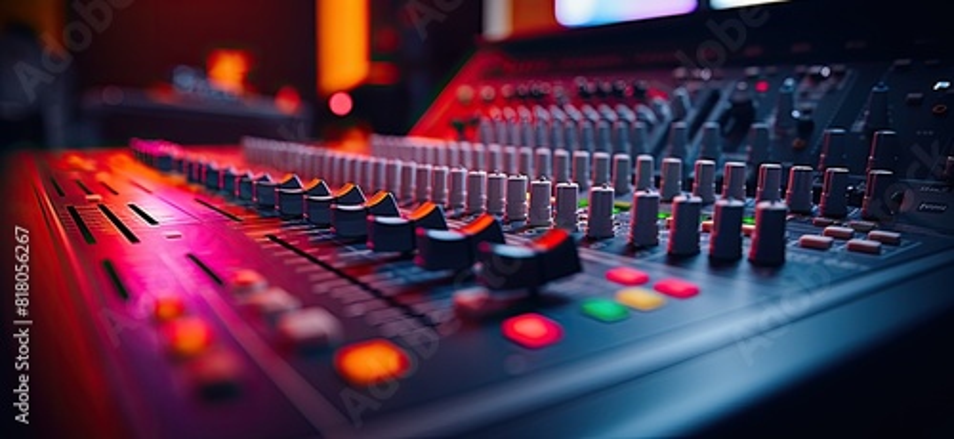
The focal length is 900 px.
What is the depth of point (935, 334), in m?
0.207
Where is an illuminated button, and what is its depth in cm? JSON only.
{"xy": [371, 361], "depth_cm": 16.2}
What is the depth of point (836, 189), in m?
0.297
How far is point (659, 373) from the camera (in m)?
0.165
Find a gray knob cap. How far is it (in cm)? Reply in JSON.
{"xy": [769, 233], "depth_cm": 23.2}
